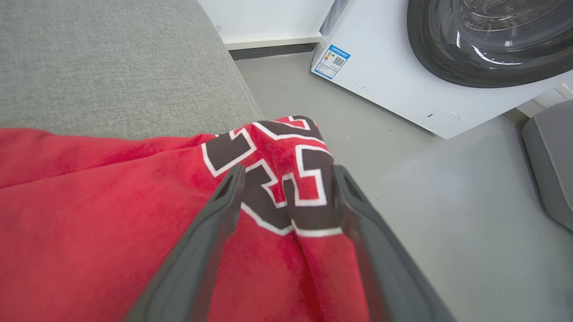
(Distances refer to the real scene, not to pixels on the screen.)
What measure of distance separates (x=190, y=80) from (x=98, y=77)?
0.061 m

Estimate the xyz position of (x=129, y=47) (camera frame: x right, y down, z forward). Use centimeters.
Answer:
(-12.1, -8.7, 16.6)

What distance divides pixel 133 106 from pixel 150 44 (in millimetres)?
66

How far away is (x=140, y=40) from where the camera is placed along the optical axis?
6.83 inches

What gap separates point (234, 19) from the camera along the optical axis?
52.6 cm

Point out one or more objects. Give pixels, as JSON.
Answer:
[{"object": "white washing machine", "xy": [380, 75]}, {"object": "smooth grey floor", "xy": [425, 214]}]

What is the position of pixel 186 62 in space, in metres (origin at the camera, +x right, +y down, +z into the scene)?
(-0.083, -0.081, 0.184)

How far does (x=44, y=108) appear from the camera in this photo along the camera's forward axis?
0.418 feet

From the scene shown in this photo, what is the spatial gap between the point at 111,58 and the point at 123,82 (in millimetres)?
23

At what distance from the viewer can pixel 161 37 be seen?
0.606 feet

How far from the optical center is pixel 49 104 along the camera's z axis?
0.129m

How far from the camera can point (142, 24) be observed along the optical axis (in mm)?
183

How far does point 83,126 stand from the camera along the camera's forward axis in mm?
132

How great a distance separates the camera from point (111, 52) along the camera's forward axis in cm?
15.8
